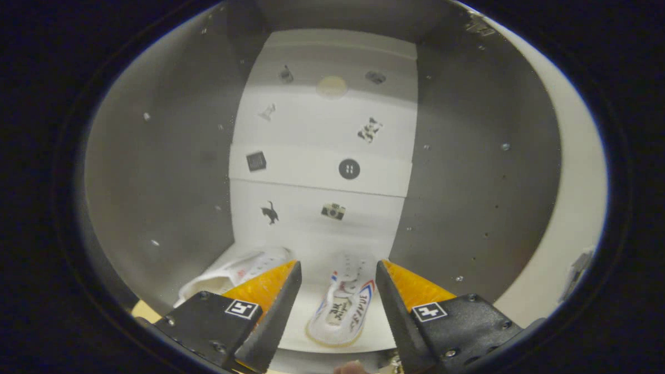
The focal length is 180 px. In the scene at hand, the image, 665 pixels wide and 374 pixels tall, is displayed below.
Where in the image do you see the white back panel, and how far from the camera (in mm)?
(322, 157), 320 mm

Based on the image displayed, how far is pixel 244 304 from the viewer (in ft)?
0.229

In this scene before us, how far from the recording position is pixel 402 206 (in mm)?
333

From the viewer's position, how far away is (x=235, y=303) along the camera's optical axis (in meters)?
0.068

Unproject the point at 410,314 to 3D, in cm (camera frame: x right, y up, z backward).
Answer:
(4.1, -7.8, -6.7)

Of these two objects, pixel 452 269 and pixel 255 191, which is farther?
pixel 255 191

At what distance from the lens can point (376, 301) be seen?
227 mm

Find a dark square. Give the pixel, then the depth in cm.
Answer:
(256, 161), 31.8 cm

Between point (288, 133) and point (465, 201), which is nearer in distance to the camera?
point (465, 201)

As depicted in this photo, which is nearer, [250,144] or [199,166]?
[199,166]

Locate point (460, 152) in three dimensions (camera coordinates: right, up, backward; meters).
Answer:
(0.156, 0.052, -0.182)

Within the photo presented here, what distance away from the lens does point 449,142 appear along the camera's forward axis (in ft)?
0.678

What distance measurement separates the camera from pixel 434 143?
0.245m

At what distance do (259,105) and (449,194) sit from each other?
14.30 inches

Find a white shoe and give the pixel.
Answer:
(342, 310)

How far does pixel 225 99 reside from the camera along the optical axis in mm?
246

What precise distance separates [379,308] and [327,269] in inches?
6.44

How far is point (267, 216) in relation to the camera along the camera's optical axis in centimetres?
33.6

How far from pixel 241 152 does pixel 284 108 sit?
12.4 cm

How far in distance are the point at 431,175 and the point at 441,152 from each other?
0.043 m

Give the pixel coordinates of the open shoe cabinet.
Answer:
[161,157]
